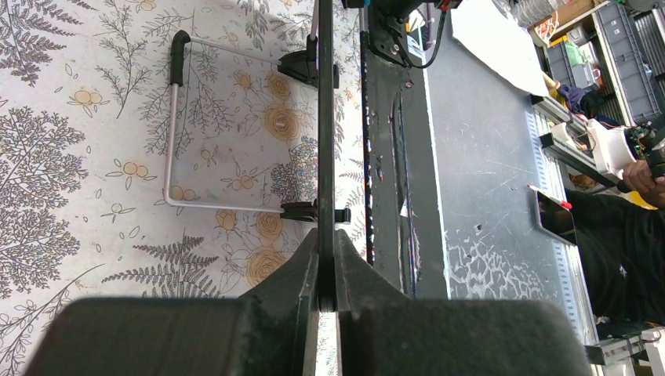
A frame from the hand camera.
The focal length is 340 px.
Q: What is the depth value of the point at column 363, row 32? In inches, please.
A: About 18.0 in
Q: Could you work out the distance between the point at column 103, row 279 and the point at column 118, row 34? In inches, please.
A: About 7.6 in
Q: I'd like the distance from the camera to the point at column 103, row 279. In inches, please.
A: About 8.7 in
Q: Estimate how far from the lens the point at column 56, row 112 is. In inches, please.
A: About 9.1 in
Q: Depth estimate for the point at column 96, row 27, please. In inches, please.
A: About 10.3 in
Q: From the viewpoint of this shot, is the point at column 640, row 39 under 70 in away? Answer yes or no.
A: No
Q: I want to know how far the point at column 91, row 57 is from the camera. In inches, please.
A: About 10.0 in
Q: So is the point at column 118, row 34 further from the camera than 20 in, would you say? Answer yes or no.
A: No
